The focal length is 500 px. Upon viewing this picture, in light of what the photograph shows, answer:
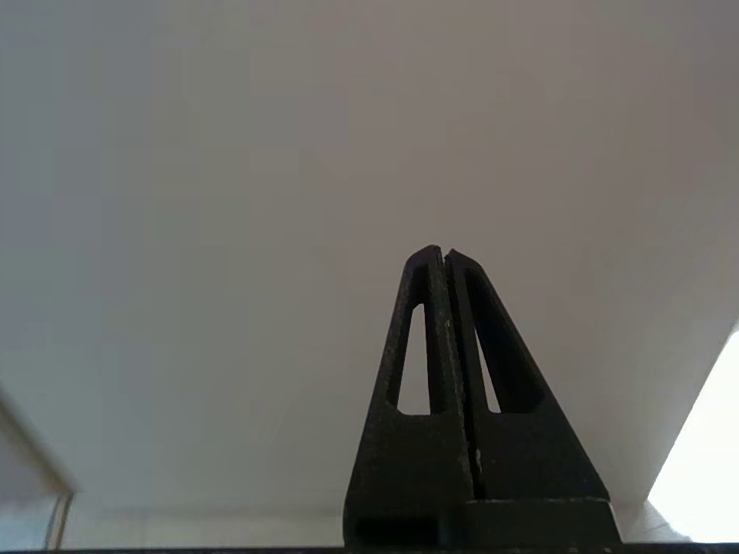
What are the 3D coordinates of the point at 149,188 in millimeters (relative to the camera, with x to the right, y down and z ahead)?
(-198, -80, 464)

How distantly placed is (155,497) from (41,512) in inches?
8.20

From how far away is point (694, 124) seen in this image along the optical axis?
419 millimetres

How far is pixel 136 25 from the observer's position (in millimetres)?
381

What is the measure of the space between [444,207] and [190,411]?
428 millimetres

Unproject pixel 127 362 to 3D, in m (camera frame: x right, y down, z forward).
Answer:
(-0.285, 0.101, 0.604)

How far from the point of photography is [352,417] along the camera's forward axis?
0.66m

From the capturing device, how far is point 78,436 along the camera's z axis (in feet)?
2.29

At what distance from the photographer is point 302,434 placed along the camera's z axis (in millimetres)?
682

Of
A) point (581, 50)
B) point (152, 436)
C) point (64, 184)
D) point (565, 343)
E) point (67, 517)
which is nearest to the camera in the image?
point (581, 50)

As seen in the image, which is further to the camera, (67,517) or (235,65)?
(67,517)

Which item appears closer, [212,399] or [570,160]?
[570,160]

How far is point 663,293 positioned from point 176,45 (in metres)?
0.53

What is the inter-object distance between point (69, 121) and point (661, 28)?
18.94 inches

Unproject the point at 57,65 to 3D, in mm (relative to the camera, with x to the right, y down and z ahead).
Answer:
(-240, -163, 399)

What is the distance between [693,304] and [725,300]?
0.04 metres

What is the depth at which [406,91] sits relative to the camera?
407 millimetres

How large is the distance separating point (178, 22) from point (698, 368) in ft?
2.20

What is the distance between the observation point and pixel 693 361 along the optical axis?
59.1 centimetres

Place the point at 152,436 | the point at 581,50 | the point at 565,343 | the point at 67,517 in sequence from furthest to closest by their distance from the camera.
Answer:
1. the point at 67,517
2. the point at 152,436
3. the point at 565,343
4. the point at 581,50

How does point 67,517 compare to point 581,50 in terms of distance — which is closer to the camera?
point 581,50

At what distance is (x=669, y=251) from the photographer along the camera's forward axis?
495 millimetres

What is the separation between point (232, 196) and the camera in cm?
46.6
